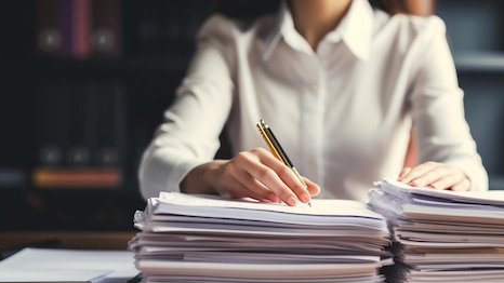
<question>So how far away from us is the pen at (277, 149) in this picture (metres)?</question>
<answer>1.65 meters.</answer>
<question>So how far away from us is the document at (259, 264) in this picture (metres)?</question>
<answer>1.46 meters.</answer>
<question>need distance the pen at (277, 149) to the document at (259, 264)
(Unit: metres)</question>
<answer>0.23 meters.</answer>
